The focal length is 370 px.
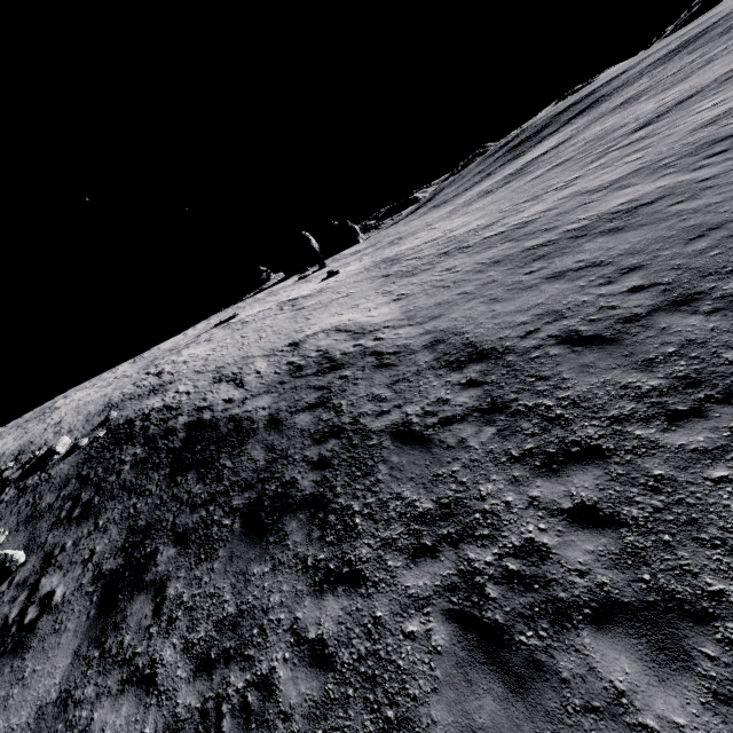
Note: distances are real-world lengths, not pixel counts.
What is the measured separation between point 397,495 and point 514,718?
3.55m

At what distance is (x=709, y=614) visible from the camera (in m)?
3.38

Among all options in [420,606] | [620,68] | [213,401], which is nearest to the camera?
[420,606]

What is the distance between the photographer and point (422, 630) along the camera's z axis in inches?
182

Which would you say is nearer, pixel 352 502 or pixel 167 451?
pixel 352 502

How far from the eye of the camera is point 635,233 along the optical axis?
33.8 ft

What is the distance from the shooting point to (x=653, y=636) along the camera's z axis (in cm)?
347

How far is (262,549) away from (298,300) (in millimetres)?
25279

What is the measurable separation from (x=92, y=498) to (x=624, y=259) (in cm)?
1891

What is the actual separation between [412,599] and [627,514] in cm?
294

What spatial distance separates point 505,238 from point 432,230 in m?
19.8

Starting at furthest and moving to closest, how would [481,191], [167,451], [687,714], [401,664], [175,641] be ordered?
[481,191] > [167,451] > [175,641] > [401,664] > [687,714]

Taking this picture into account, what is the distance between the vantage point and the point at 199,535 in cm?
905

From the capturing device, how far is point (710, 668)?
3119 millimetres

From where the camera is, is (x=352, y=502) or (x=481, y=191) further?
(x=481, y=191)

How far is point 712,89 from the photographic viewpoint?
20.2 meters

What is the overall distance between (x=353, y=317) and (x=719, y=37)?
50.9m

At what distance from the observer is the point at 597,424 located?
572 cm

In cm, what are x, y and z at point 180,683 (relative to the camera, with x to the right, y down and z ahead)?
(-304, 517, 598)

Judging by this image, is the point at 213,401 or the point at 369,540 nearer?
the point at 369,540

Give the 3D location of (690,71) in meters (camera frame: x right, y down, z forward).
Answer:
(27.12, -24.72, 30.72)

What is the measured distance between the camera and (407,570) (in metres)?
5.43

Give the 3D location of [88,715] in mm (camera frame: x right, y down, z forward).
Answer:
(-4813, 6044, 6352)
